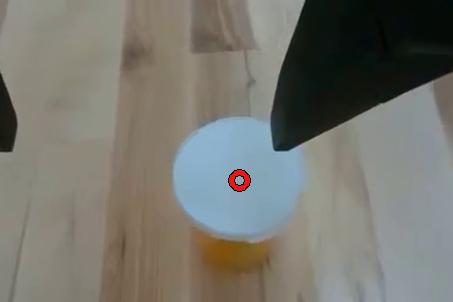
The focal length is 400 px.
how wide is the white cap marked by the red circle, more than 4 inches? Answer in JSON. {"value": false}
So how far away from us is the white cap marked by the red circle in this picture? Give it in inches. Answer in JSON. {"value_in": 5.2}
